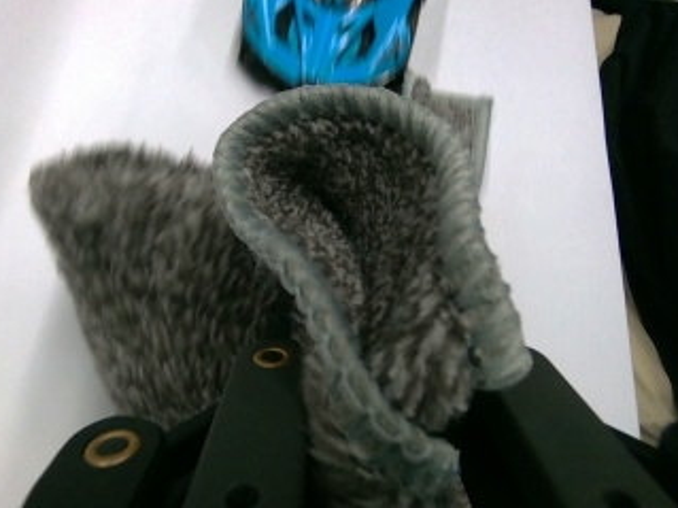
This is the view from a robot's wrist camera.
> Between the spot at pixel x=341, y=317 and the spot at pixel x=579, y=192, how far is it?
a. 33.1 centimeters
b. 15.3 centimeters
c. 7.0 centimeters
b
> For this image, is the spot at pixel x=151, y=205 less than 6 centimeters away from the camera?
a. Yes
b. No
b
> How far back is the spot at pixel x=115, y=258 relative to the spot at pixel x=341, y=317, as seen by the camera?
2.9 centimeters
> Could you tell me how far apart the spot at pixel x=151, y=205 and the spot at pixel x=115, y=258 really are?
1.6 centimeters
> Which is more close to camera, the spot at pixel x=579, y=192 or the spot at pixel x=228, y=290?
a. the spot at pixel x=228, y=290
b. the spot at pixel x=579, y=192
a
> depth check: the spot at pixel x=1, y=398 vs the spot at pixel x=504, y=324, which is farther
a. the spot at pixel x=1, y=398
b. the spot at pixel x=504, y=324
a
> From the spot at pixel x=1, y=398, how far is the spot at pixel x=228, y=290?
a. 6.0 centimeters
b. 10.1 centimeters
b
